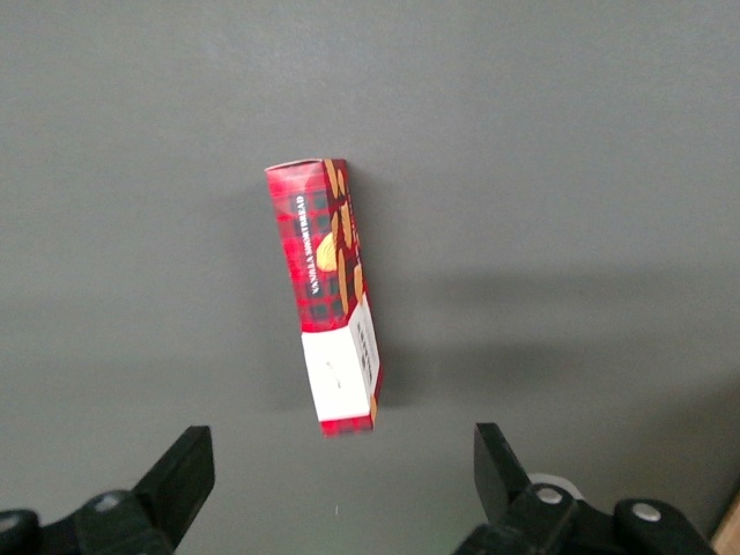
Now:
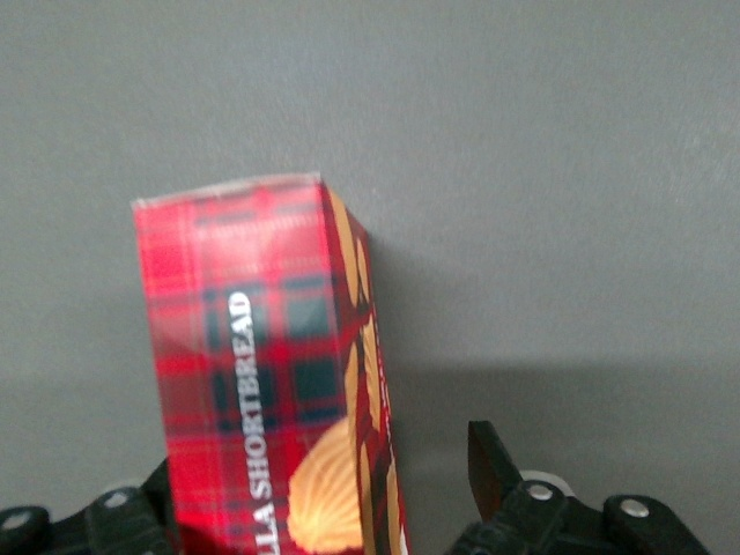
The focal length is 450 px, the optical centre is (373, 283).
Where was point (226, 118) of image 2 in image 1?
[272, 103]
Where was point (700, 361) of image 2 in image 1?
[498, 216]
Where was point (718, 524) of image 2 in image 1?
[502, 287]
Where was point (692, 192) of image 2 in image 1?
[496, 135]
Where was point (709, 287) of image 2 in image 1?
[503, 181]
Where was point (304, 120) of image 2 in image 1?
[310, 103]
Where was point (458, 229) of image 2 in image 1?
[386, 156]
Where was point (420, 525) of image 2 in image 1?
[373, 292]
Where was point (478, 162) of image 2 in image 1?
[395, 122]
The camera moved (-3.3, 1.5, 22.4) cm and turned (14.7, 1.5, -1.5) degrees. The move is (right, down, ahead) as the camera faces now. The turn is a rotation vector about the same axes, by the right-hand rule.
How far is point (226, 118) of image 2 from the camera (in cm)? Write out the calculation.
In image 1: (272, 103)
Lens distortion: small
Without the rotation = (272, 103) rotated by (-14.7, -1.5, 1.5) degrees = (270, 224)
Disparity in y = 224 - 118 = 106 px
Pixels from centre = 224 - 283 = -59 px
Depth = (focal length · move down - pixels from centre · move ahead) / disparity = (450 · 1.5 - (-59) · 22.4) / 106 = (675 - (-1321.6)) / 106 = 1996.6 / 106 = 18.8 cm
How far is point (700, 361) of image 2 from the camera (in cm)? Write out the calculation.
In image 1: (498, 216)
Lens distortion: small
Without the rotation = (498, 216) rotated by (-14.7, -1.5, 1.5) degrees = (485, 335)
Disparity in x = 485 - 700 = -215 px
Pixels from centre = 485 - 373 = 112 px
Depth = (focal length · move right - pixels from centre · move ahead) / disparity = (450 · (-3.3) - 112 · 22.4) / (-215) = (-1485 - 2508.8) / (-215) = -3993.8 / (-215) = 18.6 cm
